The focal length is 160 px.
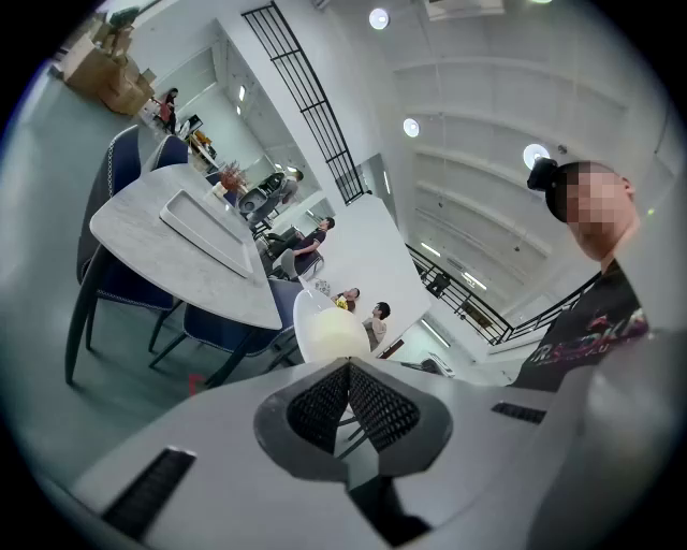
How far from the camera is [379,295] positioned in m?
3.067

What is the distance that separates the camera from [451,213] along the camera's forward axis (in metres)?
4.667

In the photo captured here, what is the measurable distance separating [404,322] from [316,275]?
214.7 cm

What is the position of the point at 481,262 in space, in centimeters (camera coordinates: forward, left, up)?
(461.8, -465.6, 47.1)

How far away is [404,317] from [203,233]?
9.532 ft

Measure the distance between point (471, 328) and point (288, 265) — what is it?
4.564 metres

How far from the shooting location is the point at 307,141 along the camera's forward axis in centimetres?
338.6

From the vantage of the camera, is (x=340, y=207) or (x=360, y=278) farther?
(x=340, y=207)

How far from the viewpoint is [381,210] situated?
13.792ft

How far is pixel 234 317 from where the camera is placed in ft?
1.197

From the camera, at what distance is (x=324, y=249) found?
398.9 centimetres

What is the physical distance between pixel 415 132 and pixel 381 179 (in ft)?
6.952

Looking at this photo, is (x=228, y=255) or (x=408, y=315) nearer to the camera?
(x=228, y=255)

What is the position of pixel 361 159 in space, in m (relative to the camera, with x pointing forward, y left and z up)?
(4.347, -0.474, 3.594)

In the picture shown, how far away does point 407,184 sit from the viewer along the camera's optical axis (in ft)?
17.329

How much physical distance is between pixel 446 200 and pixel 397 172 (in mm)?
1866

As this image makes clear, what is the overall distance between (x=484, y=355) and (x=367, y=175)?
20.618 ft

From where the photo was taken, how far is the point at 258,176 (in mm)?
4922

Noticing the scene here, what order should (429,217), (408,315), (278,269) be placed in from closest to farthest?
(278,269) < (408,315) < (429,217)

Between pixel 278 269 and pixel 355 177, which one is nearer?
pixel 278 269

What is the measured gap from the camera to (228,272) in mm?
480

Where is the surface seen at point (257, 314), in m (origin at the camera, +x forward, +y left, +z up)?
(0.473, 0.282, -0.121)

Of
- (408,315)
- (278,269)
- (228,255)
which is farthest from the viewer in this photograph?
(408,315)
